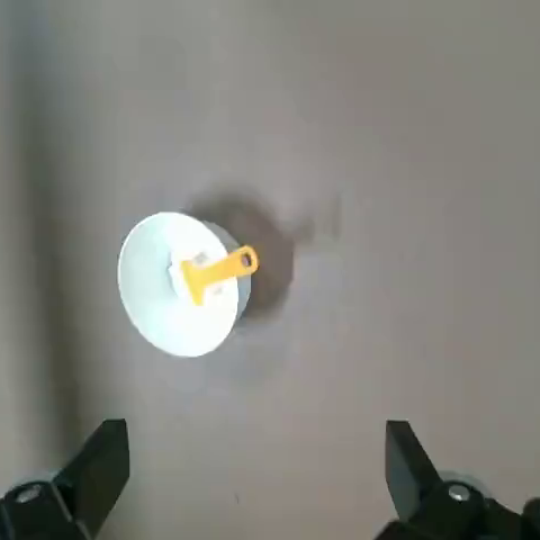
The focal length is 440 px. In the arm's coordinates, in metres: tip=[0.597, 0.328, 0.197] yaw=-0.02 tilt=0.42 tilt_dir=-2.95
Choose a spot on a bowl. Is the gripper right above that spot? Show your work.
Bowl: at (182, 285)
Spot straight below the gripper: (377, 294)
Gap right in the image ≈ -0.170 m
Gap up in the image ≈ -0.004 m
Image right, in the arm's axes = (cos(yaw), sin(yaw)) = (cos(-0.02), sin(-0.02)) = (1.000, -0.020)
Image up, in the arm's axes = (-sin(yaw), cos(yaw)) = (0.020, 1.000)
Move = gap right * image right + gap up * image up = -0.170 * (1.000, -0.020) + (-0.004) * (0.020, 1.000) = (-0.170, -0.001) m
New position = tip + move = (0.597, 0.328) + (-0.170, -0.001) = (0.427, 0.327) m
Distance to move = sqrt((-0.170)^2 + (-0.001)^2) = 0.170 m
Lined up (within 0.02 m)? 0.170 >= 0.02, so no
